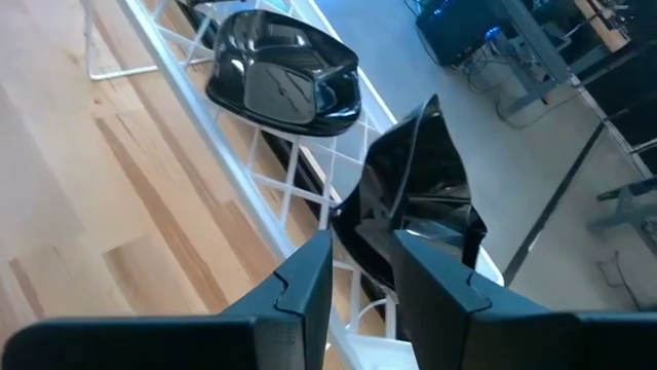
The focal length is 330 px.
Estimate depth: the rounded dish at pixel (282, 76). 18.6 centimetres
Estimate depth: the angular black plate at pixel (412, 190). 16.4 centimetres
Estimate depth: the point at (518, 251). 227.9 centimetres
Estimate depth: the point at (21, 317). 21.5 centimetres
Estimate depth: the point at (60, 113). 27.7 centimetres
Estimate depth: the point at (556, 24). 247.5 centimetres
